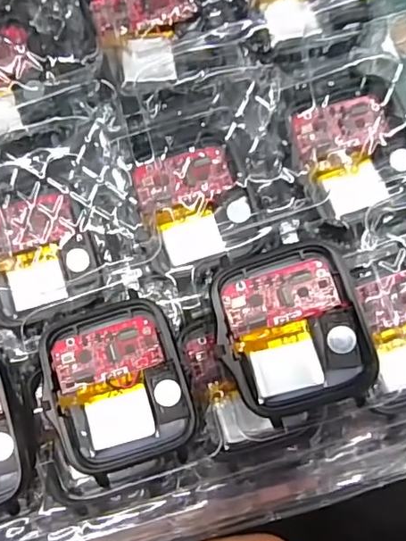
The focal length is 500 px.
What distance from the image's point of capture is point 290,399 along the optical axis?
5.42 inches

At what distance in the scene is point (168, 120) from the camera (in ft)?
0.520

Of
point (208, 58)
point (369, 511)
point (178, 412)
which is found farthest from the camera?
point (369, 511)

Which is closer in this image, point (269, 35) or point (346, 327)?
point (346, 327)

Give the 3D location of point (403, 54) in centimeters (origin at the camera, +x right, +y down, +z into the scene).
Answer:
(6.0, -6.4, 16.3)

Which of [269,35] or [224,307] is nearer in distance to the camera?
[224,307]

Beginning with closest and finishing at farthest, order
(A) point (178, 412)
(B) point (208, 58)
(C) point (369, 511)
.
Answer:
1. (A) point (178, 412)
2. (B) point (208, 58)
3. (C) point (369, 511)

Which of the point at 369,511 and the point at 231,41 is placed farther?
the point at 369,511

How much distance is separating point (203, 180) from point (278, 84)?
0.120ft

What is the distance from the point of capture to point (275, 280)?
0.141 m

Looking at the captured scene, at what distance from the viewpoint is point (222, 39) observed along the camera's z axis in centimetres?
16.3

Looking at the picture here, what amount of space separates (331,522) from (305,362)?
0.940ft

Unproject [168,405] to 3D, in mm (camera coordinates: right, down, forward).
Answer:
(-10, 37, 135)

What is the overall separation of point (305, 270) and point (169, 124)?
0.203ft

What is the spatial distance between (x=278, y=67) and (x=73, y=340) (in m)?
0.103

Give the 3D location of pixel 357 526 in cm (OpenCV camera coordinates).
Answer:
(11.4, 18.9, 37.0)

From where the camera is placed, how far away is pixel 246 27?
163 mm

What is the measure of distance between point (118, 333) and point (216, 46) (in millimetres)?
93

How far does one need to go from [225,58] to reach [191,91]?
0.050ft

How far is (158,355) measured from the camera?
141mm

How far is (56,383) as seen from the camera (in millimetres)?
136

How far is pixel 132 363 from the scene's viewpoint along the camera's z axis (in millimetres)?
139

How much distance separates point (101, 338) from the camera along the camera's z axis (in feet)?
0.460
